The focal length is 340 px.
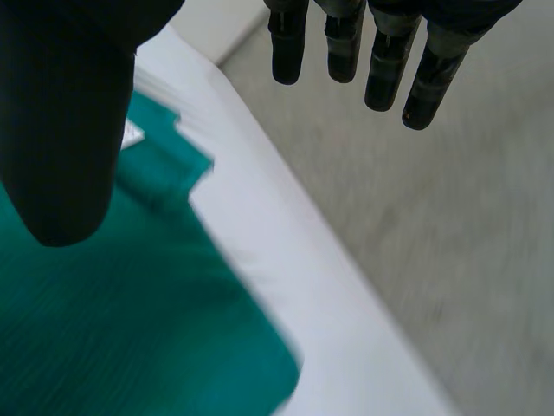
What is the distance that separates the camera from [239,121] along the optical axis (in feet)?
2.245

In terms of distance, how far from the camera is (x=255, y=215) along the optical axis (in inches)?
16.80

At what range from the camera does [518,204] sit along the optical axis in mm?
543

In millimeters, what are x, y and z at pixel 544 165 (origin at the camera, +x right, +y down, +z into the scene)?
(427, -62, 534)

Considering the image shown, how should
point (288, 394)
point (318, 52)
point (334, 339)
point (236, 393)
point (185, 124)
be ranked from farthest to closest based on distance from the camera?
point (318, 52), point (185, 124), point (334, 339), point (288, 394), point (236, 393)

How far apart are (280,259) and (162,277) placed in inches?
7.43

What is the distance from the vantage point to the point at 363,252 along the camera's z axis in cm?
65.6

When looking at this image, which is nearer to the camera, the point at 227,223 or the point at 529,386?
the point at 227,223

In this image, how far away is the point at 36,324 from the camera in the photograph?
0.494 ft

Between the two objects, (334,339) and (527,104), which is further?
(527,104)

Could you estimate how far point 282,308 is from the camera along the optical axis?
1.084 ft

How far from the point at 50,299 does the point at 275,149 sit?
66.0cm

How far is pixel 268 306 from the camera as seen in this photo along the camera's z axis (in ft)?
1.020

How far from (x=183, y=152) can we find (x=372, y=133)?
1.450 ft

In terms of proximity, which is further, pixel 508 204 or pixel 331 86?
pixel 331 86

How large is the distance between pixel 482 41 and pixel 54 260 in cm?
72.5

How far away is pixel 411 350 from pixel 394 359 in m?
0.124

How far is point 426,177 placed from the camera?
61.9cm

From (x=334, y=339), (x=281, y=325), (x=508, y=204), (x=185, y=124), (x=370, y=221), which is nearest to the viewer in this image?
(x=281, y=325)

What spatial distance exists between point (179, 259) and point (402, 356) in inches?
16.94

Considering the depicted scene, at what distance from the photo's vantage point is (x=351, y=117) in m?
0.708

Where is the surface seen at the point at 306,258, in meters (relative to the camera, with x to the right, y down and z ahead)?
(0.045, 0.074, 0.472)

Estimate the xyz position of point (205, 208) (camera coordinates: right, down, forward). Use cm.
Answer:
(-6.8, 0.3, 34.0)
